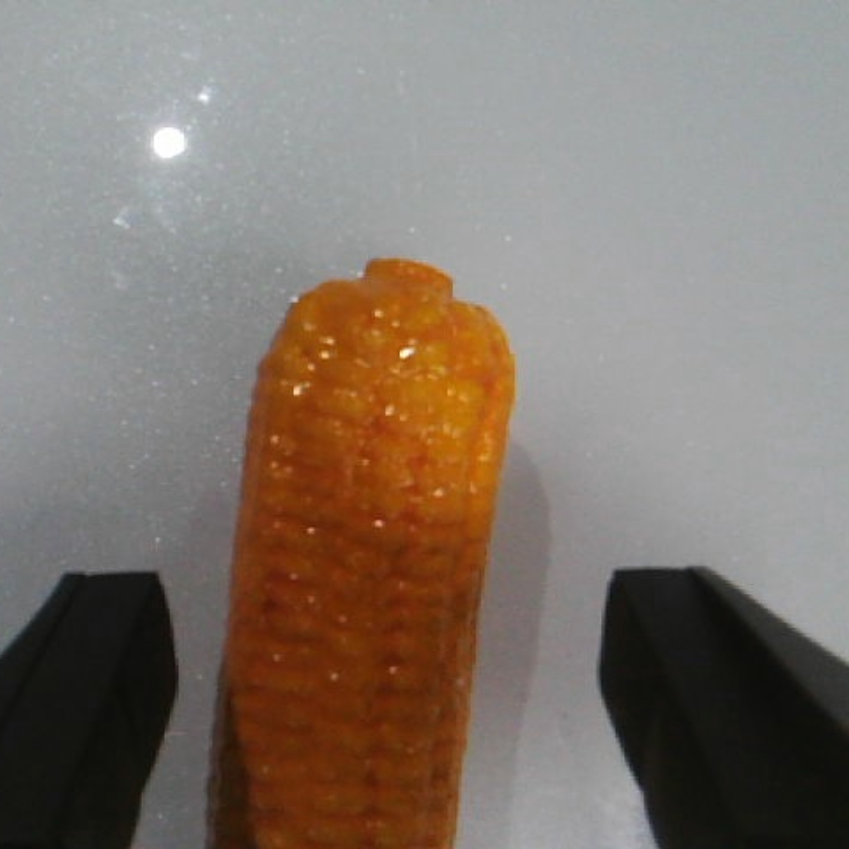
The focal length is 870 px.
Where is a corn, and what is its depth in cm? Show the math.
Position in the image: (384, 375)
Edges: (235, 543), (482, 576)
Apparent size = sqrt((482 - 235)**2 + (576 - 543)**2) = 249 px
Physical size ~ 4.0 cm
Depth = focal length * physical size / apparent size = 870 * 4.0 / 249 = 14.0 cm
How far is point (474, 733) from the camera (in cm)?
16.4
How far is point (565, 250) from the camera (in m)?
0.186
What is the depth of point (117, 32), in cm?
19.9
